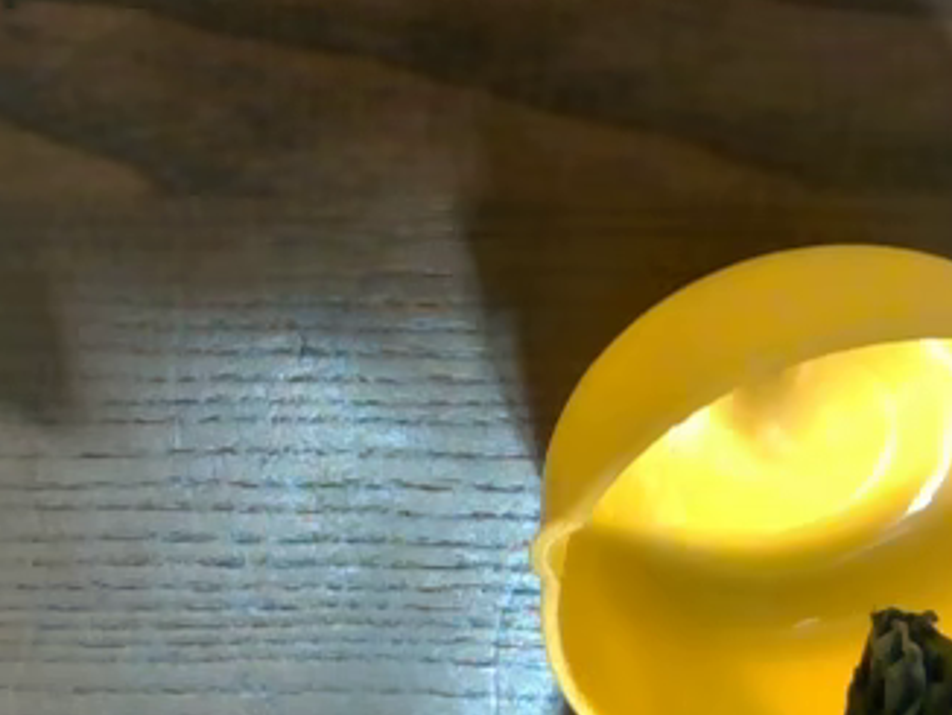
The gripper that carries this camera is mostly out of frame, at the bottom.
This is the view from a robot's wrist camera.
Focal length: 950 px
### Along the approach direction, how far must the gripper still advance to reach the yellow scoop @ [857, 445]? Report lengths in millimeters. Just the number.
30

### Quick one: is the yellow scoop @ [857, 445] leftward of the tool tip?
nope

